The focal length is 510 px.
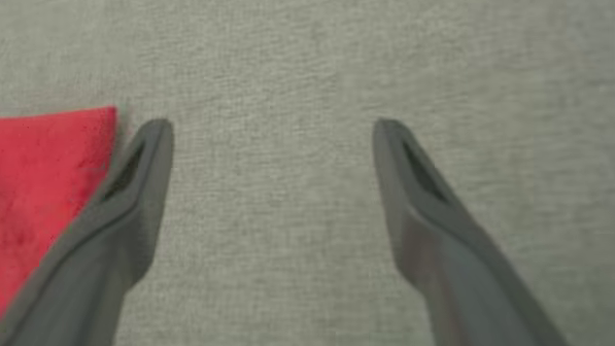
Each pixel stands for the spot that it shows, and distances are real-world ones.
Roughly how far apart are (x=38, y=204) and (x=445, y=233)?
0.166 metres

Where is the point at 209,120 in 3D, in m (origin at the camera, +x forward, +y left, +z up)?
(0.197, 0.039, 0.021)

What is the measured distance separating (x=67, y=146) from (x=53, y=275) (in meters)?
0.145

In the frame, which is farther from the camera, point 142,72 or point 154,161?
point 142,72

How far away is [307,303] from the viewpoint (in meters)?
0.172

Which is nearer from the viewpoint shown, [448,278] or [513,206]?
[448,278]

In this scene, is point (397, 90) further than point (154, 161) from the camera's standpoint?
Yes

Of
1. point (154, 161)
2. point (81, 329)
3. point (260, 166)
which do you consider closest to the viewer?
point (81, 329)

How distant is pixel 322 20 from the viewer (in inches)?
7.76

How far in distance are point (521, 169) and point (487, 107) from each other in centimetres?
2.3

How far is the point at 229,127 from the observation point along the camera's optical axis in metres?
0.195

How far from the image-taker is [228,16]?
211mm

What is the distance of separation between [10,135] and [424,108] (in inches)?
6.78

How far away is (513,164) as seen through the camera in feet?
0.537

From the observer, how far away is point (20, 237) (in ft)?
0.610

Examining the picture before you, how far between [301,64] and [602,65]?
10.2 cm

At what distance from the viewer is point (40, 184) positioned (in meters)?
0.194

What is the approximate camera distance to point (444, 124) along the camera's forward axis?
17.3cm

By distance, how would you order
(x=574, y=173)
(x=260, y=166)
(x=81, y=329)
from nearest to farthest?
(x=81, y=329)
(x=574, y=173)
(x=260, y=166)

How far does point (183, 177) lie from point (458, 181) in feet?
0.329

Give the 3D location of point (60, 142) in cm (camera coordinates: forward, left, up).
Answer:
(19.9, 10.2, 1.2)

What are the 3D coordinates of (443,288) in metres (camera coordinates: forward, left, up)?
(0.078, -0.020, -0.017)

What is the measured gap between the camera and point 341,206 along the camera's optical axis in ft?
0.574
